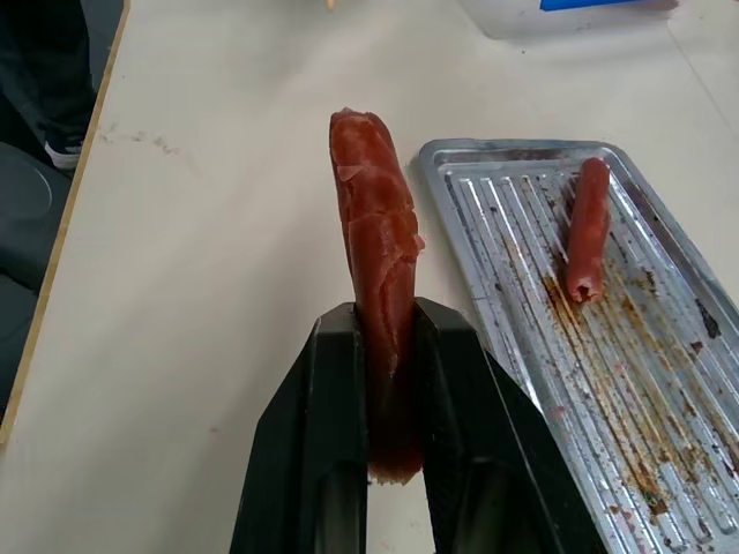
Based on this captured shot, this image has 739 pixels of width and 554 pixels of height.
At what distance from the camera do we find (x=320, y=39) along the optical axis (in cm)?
29.4

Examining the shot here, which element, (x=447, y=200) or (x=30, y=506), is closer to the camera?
(x=30, y=506)

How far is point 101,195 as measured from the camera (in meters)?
0.21

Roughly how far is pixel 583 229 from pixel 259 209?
162 millimetres

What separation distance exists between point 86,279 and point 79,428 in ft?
0.20

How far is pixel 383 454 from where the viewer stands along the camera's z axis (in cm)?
7.8

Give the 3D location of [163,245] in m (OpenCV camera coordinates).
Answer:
(-0.088, -0.014, 0.202)

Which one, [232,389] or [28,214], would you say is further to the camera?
[28,214]

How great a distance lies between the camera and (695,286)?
23.7 centimetres

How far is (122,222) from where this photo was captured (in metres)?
0.20

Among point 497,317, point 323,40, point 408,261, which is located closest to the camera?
point 408,261

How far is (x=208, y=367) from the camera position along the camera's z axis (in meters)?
0.18

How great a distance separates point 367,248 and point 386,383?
0.02m

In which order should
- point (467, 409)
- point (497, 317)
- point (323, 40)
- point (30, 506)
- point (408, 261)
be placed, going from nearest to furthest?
point (467, 409)
point (408, 261)
point (30, 506)
point (497, 317)
point (323, 40)

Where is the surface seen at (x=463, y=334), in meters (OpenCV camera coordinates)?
(0.017, 0.009, 0.075)

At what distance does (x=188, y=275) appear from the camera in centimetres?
19.6

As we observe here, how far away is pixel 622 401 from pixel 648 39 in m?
0.32

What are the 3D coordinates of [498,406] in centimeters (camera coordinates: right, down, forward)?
(1.9, 1.8, 6.3)

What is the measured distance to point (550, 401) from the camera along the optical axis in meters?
0.19

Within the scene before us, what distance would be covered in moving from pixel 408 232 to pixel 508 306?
14.2 cm

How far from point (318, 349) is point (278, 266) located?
13.8 cm

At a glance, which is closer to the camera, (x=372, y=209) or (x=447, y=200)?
(x=372, y=209)

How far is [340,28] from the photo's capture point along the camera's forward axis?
0.993 ft
